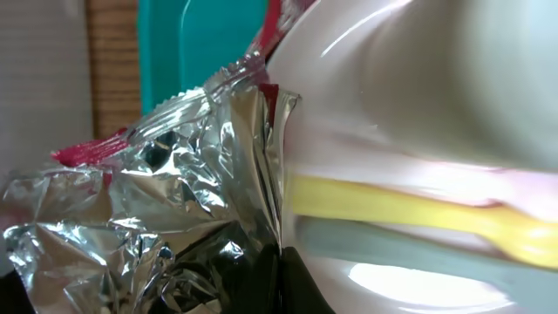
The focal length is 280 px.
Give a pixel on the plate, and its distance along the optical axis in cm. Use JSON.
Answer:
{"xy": [327, 98], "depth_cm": 13.6}

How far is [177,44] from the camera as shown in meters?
0.149

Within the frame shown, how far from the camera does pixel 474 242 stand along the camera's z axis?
13.2cm

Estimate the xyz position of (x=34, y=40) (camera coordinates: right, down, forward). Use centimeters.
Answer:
(-14.7, -7.0, 16.8)

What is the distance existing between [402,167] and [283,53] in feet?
0.253

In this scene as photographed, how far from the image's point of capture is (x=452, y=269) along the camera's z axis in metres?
0.136

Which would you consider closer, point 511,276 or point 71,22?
point 511,276

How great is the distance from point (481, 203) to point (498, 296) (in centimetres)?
4.6

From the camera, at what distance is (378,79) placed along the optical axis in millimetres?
134

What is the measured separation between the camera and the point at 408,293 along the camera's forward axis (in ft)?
0.467

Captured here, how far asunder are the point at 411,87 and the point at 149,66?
12.8cm

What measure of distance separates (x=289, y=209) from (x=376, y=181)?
4.5cm

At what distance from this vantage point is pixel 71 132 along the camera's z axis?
6.87 inches

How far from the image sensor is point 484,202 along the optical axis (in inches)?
5.13

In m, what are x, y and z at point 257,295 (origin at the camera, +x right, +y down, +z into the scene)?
(-0.005, 0.030, 0.061)

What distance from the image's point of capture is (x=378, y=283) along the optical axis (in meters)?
0.144

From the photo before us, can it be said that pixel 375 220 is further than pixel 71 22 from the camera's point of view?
No
